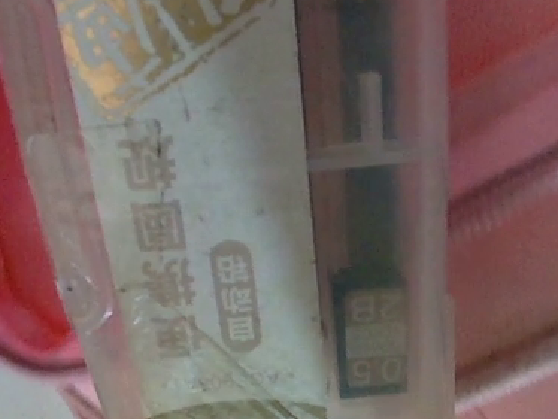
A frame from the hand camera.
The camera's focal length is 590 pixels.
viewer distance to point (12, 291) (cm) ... 15.2
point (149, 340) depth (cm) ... 6.2
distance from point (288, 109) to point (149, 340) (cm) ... 2.9
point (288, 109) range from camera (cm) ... 5.5
